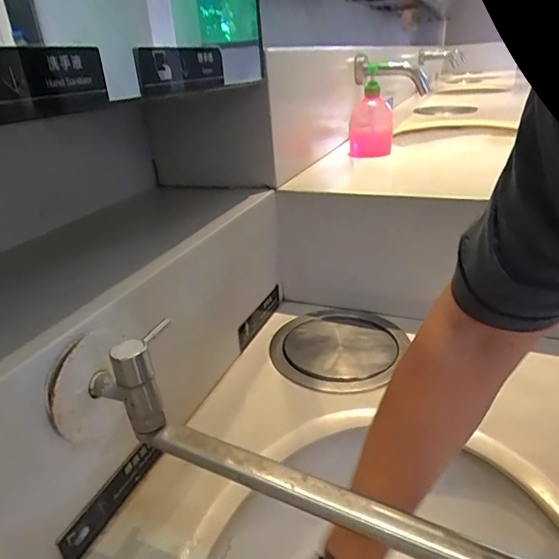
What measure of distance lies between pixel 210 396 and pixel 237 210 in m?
0.245

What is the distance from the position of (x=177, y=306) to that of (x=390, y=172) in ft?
2.898

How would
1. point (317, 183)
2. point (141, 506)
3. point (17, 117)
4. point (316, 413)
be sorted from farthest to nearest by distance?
1. point (317, 183)
2. point (316, 413)
3. point (141, 506)
4. point (17, 117)

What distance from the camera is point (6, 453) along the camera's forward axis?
314 millimetres

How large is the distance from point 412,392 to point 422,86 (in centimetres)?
88.4

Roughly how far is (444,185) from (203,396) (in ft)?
3.039

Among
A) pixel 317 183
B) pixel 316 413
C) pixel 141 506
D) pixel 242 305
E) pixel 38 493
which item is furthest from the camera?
pixel 317 183

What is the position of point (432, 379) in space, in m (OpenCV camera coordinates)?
(0.124, 0.081, 0.365)

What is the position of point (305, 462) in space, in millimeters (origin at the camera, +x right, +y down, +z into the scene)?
(29, 207, 507)

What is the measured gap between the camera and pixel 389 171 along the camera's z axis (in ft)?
3.991

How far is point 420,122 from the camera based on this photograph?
52.10 inches

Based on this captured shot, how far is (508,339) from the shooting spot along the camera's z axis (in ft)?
1.112

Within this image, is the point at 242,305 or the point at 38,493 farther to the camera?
the point at 242,305

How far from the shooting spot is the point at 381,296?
28.83 inches

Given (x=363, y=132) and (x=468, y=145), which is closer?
(x=363, y=132)

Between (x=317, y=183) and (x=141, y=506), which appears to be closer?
(x=141, y=506)

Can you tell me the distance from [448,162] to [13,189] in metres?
1.093

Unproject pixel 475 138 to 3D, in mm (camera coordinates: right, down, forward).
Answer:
(536, -385, 1230)

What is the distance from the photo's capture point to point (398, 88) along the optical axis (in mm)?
1642

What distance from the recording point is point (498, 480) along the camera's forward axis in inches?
18.12

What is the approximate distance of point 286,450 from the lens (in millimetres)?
497

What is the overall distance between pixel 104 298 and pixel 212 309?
0.584 feet

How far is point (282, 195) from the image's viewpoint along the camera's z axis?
2.281ft
